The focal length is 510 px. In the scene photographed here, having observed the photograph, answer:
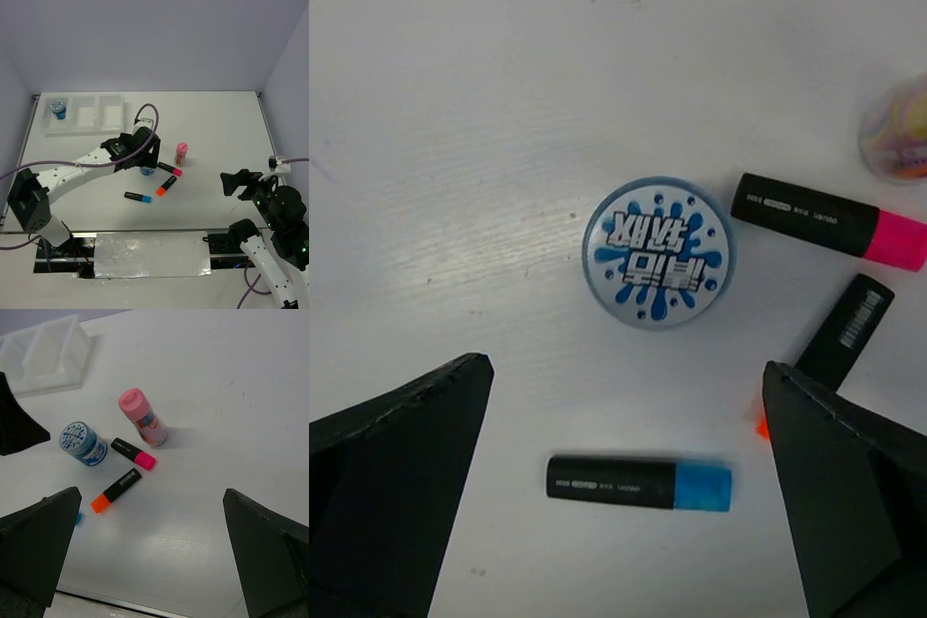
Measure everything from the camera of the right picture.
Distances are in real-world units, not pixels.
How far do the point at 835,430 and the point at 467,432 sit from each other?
0.094 meters

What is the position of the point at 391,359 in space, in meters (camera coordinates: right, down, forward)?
(-0.129, 0.029, 0.294)

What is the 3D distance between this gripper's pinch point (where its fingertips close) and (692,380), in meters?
0.144

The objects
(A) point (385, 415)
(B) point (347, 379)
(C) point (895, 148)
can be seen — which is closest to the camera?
(A) point (385, 415)

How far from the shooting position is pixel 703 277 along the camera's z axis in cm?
20.9

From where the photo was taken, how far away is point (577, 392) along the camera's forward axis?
0.290 meters

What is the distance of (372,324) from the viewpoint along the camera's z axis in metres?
0.291

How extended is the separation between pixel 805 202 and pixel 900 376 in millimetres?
116

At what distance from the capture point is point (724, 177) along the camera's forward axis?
10.57 inches

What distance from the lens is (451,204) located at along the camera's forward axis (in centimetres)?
27.9

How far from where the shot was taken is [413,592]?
10.6 cm

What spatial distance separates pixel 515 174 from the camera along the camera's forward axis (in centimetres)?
27.5

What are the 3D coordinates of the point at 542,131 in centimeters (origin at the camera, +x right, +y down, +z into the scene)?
(-4.0, -9.4, 27.1)

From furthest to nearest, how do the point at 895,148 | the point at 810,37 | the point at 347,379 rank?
the point at 347,379, the point at 810,37, the point at 895,148

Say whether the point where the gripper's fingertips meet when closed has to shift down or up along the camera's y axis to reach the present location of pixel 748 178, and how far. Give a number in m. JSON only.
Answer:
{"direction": "up", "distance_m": 0.086}

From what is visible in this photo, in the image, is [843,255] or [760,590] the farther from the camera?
[760,590]

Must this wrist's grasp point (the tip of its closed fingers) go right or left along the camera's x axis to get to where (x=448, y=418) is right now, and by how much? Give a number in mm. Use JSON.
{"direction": "left", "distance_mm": 43}

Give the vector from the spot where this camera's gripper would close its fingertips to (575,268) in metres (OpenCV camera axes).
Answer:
(-0.025, -0.040, 0.131)

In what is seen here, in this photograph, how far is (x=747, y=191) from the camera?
0.258 m

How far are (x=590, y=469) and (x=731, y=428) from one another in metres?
0.084

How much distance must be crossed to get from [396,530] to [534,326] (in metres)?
0.190

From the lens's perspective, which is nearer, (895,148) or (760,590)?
(895,148)

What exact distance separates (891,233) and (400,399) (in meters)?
0.243

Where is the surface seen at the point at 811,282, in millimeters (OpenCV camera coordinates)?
(107, -15, 274)

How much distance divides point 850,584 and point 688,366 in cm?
20.1

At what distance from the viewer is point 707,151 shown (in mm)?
267
